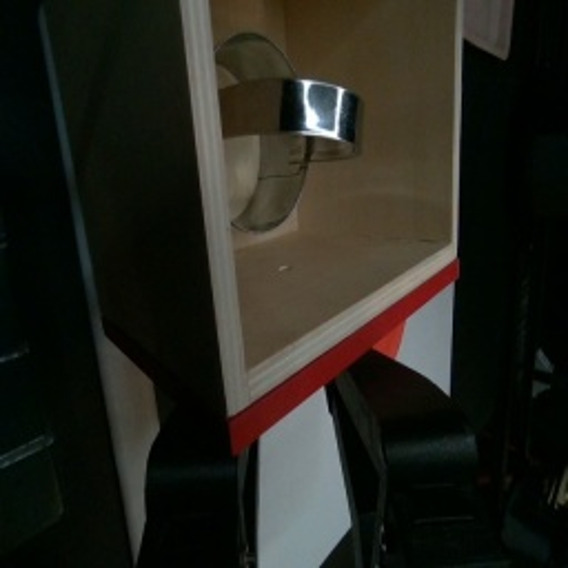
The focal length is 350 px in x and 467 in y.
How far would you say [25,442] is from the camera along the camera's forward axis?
117mm

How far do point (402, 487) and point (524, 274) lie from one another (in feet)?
1.87

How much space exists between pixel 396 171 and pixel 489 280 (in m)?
0.36

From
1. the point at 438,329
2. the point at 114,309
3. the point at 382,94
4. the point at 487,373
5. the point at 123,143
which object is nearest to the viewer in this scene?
the point at 123,143

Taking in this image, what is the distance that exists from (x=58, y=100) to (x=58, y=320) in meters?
0.06

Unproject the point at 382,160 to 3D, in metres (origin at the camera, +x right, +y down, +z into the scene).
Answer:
(0.040, -0.038, 0.142)

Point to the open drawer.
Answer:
(333, 258)

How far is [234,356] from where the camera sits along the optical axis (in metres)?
0.07

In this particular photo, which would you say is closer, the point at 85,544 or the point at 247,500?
the point at 247,500

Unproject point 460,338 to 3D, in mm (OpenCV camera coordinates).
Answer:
(194, 45, 380)

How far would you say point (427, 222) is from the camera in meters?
0.13

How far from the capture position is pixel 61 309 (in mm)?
121

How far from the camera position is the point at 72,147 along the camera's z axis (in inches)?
4.41

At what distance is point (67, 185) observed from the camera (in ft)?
0.39

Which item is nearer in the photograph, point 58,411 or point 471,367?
point 58,411

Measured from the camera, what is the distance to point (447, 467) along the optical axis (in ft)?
0.23

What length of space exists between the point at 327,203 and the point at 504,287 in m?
0.42

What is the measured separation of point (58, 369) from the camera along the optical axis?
0.12 m
